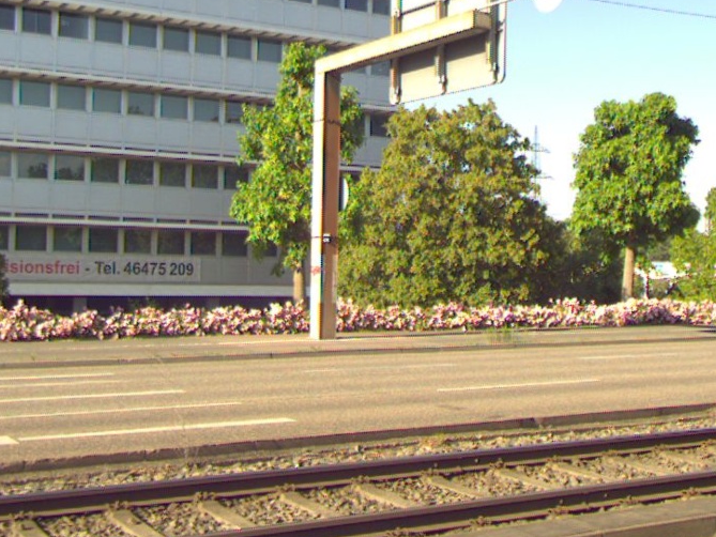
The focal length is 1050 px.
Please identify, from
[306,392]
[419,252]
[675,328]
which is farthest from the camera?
[419,252]

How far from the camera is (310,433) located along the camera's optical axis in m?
9.59

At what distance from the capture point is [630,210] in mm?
31098

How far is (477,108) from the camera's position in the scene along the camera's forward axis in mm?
44886

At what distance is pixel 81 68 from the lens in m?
50.6

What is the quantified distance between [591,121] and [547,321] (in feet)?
25.8

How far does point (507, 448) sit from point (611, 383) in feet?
18.6

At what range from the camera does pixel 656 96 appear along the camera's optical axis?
30.9m

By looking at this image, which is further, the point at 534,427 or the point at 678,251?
the point at 678,251

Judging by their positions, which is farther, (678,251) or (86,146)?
(678,251)

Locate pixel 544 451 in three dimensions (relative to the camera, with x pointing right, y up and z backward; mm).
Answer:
(1644, -1555, -9436)

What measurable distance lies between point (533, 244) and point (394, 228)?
581 centimetres

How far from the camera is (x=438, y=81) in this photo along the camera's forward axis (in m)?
20.0

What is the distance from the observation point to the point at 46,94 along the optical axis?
51046 mm

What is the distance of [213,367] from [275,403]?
4297 millimetres

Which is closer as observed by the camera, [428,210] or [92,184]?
[428,210]

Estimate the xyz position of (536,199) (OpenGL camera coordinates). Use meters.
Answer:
(7.69, 2.86, -45.71)

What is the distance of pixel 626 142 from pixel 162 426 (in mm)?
24197

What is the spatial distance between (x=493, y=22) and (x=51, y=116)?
37246 millimetres

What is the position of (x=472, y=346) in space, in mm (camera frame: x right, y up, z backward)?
(2252, -1487, -21138)

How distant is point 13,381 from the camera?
14.3m

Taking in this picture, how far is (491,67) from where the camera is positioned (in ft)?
61.1

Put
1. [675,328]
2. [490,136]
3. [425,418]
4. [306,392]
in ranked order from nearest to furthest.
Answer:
[425,418]
[306,392]
[675,328]
[490,136]
